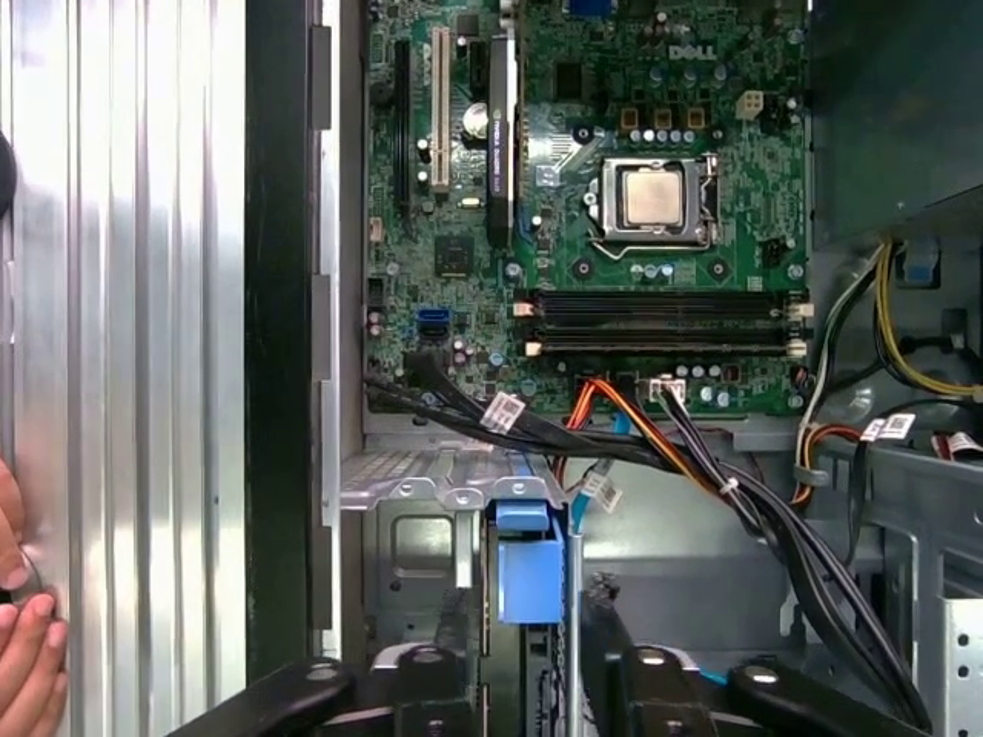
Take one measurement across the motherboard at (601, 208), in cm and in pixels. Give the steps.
Actual size ≈ 24.4 cm
Edges: (369, 208), (807, 208)
Size in pixels = 807 - 369 = 438 px
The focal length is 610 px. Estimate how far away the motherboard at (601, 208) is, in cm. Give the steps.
Distance from the camera = focal length * actual size / size in pixels = 610 * 24.4 / 438 = 34.0 cm
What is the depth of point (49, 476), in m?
0.353
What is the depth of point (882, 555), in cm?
34.3
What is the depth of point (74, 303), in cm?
35.2
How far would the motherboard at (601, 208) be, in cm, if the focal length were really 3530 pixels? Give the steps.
Distance from the camera = focal length * actual size / size in pixels = 3530 * 24.4 / 438 = 196.6 cm
